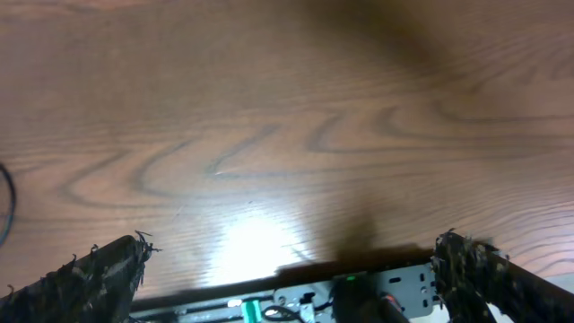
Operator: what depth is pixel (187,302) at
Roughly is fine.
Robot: The camera is 39 cm from pixel (187,302).
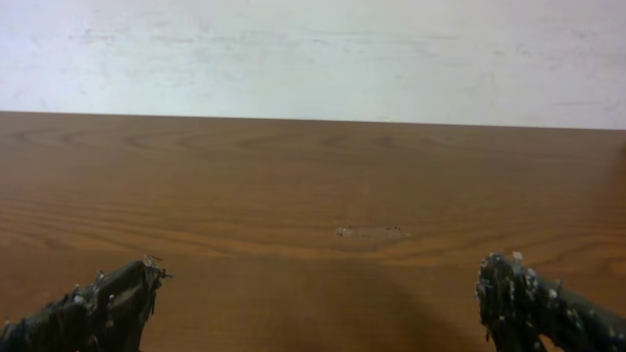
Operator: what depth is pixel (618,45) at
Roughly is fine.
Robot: The camera is 53 cm from pixel (618,45).
